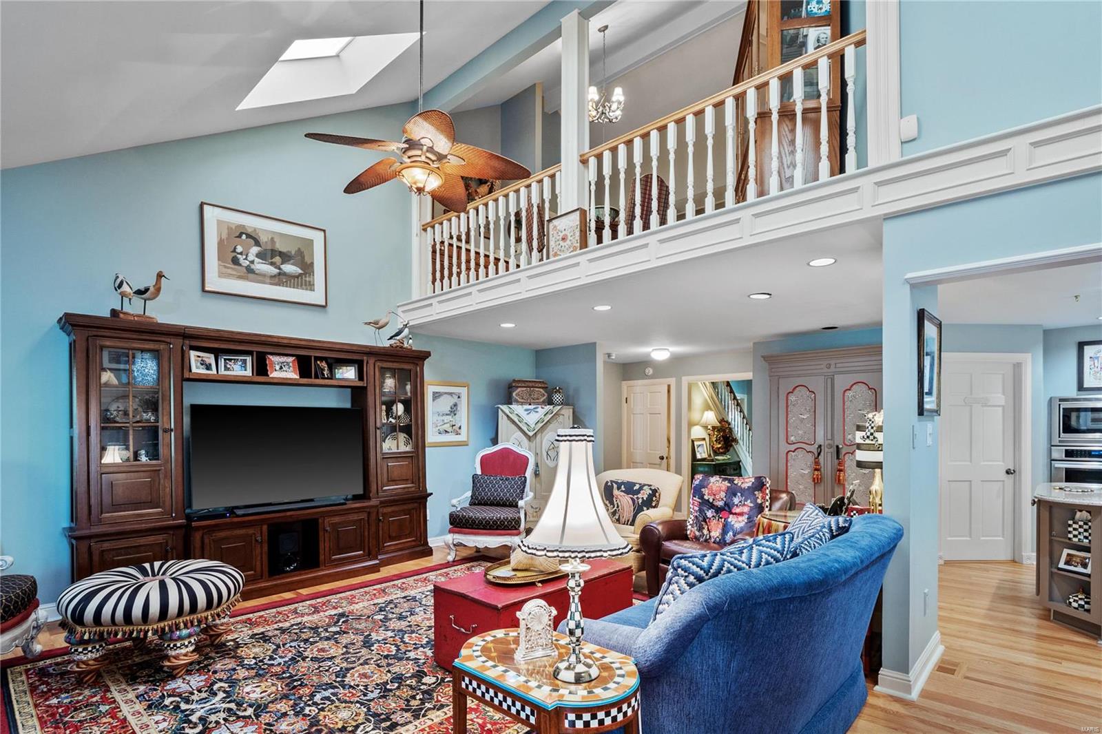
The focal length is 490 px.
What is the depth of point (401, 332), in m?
4.97
